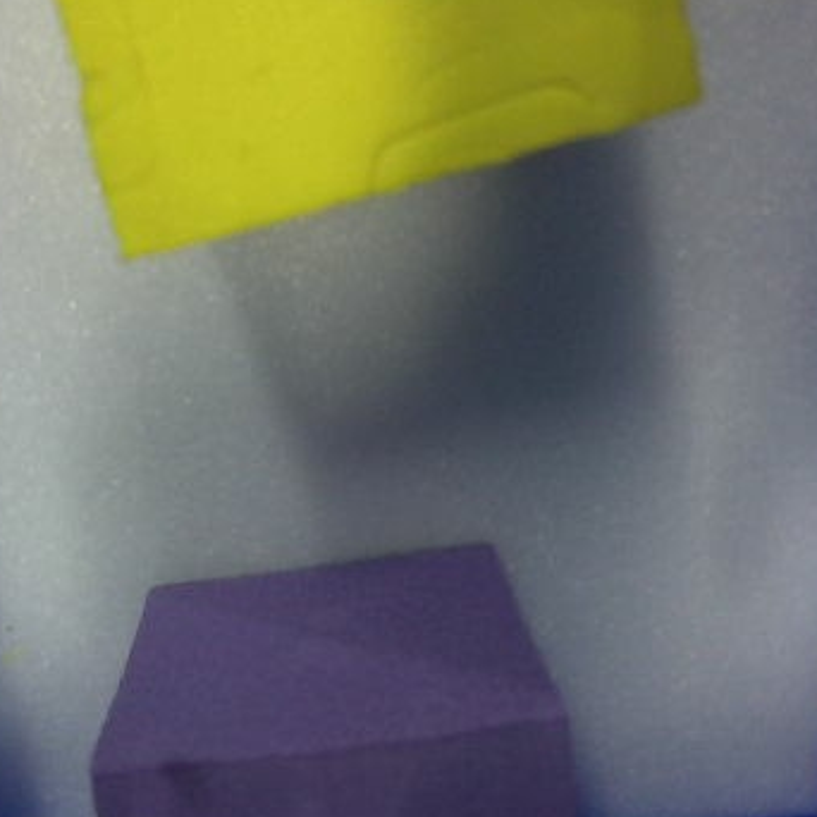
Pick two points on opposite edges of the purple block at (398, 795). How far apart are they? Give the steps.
Real size ≈ 5.9 cm
Edge pixels: (97, 809), (576, 788)
Apparent size = sqrt((576 - 97)^2 + (809 - 788)^2) = 479 px
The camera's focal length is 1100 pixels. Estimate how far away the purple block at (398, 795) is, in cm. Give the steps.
Distance = focal length * real size / apparent size = 1100 * 5.9 / 479 = 13.5 cm
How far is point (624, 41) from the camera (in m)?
0.105
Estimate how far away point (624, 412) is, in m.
0.181
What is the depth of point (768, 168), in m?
0.170
